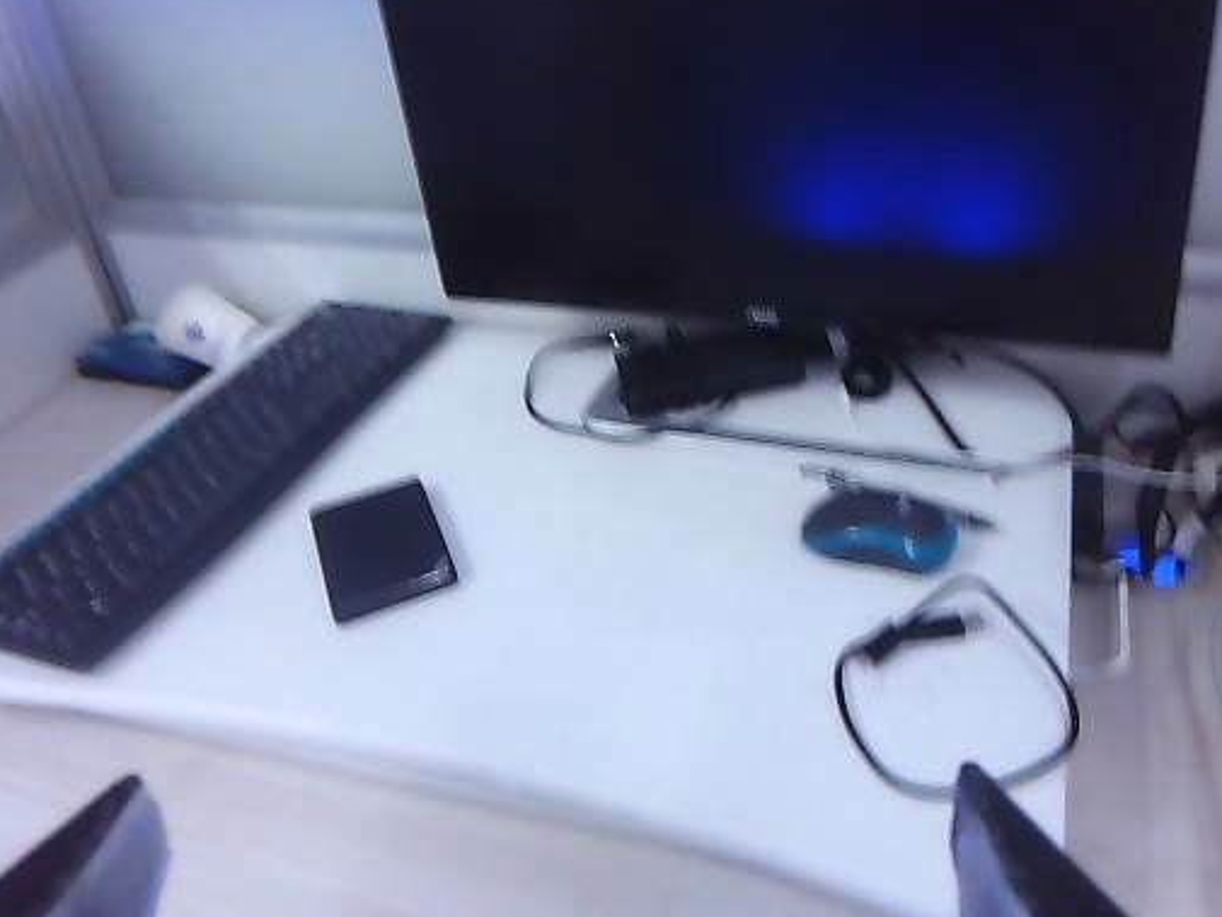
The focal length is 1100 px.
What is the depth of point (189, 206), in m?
1.074
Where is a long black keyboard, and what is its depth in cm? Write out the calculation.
Location: (194, 477)
Edges: (1, 647), (420, 312)
Span in pixels = sqrt((420 - 1)**2 + (647 - 312)**2) = 536 px
Physical span ~ 43.1 cm
Depth = focal length * physical span / span in pixels = 1100 * 43.1 / 536 = 88.5 cm
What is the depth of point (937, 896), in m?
0.506
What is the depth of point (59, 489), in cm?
94.1
